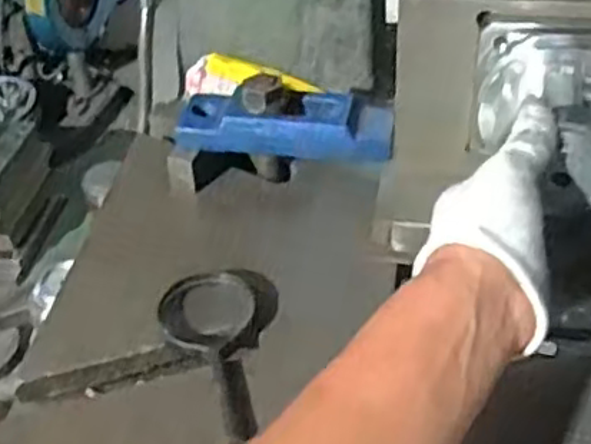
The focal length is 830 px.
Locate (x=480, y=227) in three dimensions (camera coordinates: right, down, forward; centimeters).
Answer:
(8.4, 0.2, 37.8)

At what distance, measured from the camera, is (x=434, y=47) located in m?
0.513

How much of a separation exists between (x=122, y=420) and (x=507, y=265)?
9.30 inches

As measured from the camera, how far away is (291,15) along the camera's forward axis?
2.222 feet

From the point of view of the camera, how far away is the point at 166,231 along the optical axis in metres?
0.586

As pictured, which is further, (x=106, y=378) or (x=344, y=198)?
(x=344, y=198)

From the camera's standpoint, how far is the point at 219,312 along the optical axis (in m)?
0.524

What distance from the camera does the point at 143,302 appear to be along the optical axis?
53.7 centimetres

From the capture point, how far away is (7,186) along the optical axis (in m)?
1.577

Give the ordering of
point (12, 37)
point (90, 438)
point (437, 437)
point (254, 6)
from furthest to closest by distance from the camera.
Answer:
1. point (12, 37)
2. point (254, 6)
3. point (90, 438)
4. point (437, 437)

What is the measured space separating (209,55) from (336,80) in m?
0.112

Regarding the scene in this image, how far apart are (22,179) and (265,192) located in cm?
108.8

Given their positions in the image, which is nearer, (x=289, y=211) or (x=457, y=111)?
(x=457, y=111)

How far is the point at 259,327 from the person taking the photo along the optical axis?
516 millimetres

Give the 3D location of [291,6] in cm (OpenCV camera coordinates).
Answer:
(-0.4, -17.7, 67.2)

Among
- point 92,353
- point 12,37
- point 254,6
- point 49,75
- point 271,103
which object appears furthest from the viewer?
point 49,75

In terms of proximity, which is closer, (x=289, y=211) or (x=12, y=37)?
(x=289, y=211)

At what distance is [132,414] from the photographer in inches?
18.75

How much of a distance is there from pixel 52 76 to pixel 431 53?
5.495 ft

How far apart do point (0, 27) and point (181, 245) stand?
4.617 feet

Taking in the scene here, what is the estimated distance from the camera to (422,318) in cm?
34.8

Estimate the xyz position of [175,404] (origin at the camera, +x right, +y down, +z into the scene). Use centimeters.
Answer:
(-6.9, 10.5, 47.9)
